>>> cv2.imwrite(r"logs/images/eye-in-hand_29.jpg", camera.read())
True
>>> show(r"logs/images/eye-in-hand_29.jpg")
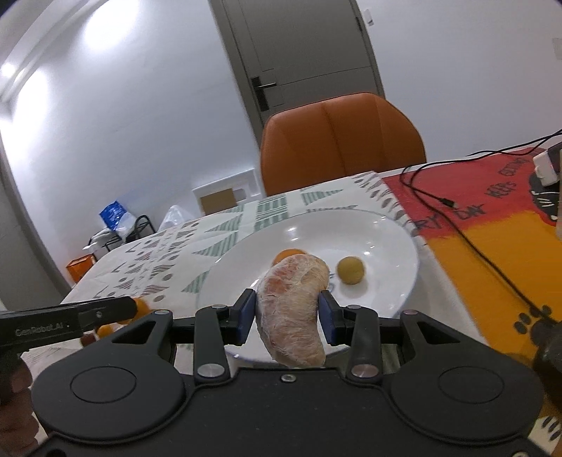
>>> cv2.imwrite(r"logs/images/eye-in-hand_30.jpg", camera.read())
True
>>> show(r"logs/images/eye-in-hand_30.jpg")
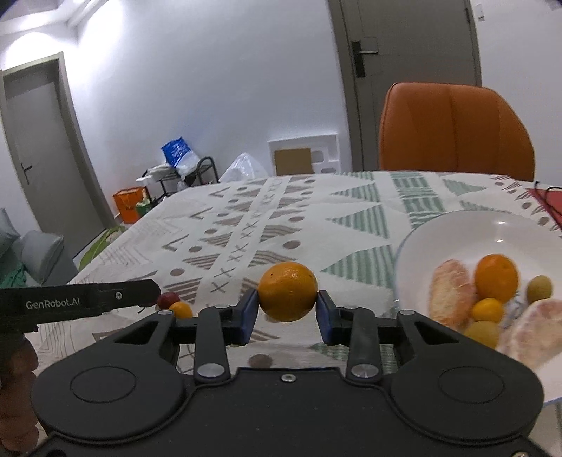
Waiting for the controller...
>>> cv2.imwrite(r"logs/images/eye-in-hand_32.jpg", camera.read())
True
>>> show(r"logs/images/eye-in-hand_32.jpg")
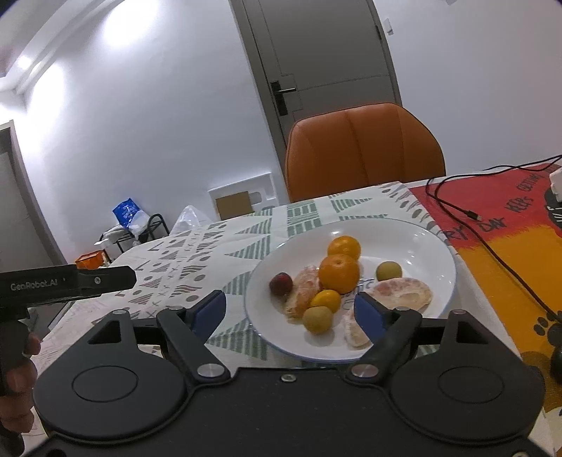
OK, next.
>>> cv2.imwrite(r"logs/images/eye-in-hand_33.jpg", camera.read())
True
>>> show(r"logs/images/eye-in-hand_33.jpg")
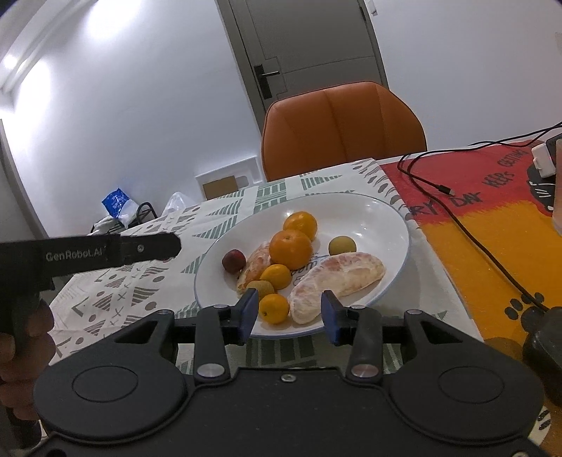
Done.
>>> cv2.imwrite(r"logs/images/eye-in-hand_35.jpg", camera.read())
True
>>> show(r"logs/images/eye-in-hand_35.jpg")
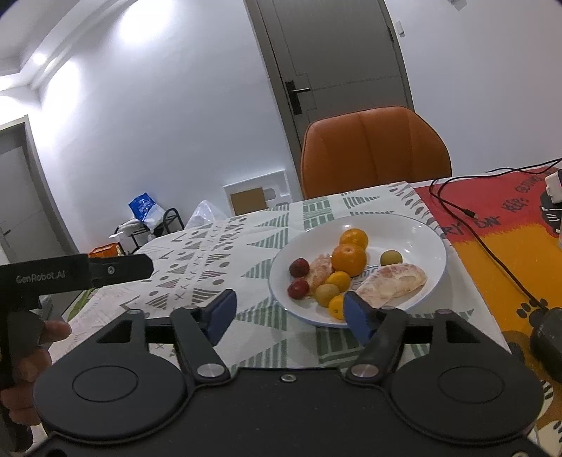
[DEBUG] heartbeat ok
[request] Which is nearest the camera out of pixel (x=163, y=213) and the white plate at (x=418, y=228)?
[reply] The white plate at (x=418, y=228).
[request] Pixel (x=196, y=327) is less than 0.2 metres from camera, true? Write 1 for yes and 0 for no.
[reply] 1
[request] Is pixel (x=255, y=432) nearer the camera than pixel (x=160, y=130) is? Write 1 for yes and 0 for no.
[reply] 1
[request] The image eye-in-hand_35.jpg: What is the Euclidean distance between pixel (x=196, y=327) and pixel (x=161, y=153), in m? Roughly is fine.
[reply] About 2.01 metres.
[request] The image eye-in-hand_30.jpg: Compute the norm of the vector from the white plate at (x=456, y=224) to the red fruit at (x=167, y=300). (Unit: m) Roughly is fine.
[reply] About 0.28 metres.
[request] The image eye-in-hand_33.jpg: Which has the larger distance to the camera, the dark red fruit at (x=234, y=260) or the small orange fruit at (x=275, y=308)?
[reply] The dark red fruit.
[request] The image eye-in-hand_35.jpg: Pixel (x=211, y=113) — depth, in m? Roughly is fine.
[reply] About 1.60 metres.
